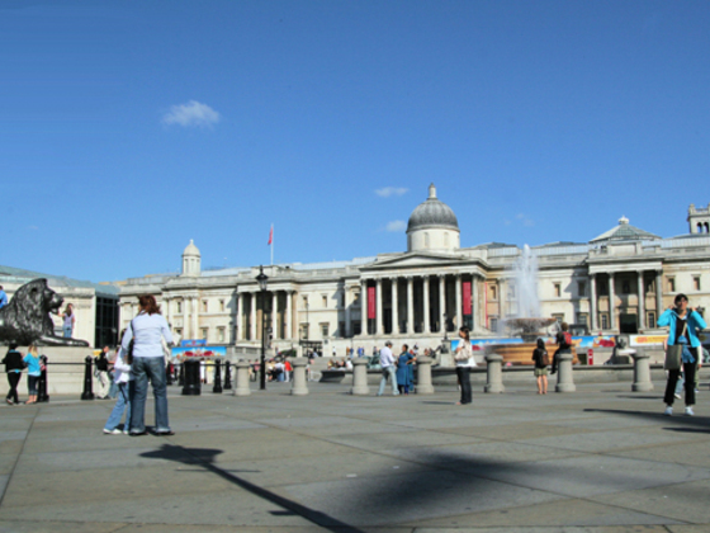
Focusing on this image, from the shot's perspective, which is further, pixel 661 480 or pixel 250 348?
pixel 250 348

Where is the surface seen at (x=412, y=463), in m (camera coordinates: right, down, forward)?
(0.63, 2.16, 7.58)

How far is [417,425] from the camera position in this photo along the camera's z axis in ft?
38.1

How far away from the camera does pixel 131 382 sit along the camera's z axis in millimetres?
11001

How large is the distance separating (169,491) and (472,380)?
24.4 m

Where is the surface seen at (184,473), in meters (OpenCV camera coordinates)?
(-1.77, 2.15, 7.24)

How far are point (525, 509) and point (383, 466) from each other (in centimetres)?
228

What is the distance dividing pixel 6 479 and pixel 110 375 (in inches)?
615

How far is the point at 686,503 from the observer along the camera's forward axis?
546 cm

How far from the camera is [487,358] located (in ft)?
73.9

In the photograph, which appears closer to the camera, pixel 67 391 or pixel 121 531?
pixel 121 531

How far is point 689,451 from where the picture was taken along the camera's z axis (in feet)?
26.5

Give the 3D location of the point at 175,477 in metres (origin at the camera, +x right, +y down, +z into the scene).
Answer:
(-1.81, 2.13, 7.04)

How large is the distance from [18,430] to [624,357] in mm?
42804

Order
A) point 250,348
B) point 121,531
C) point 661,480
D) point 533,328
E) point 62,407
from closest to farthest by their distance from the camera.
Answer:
point 121,531, point 661,480, point 62,407, point 533,328, point 250,348

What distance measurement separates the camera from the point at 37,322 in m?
24.7

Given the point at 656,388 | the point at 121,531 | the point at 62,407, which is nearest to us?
the point at 121,531

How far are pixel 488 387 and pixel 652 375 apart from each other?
512 inches

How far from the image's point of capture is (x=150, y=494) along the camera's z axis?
626 cm

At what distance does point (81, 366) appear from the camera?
26347mm

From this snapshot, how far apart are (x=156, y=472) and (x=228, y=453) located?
1.37 meters

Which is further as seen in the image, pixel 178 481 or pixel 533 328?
pixel 533 328

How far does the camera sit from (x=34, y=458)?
8.42 meters
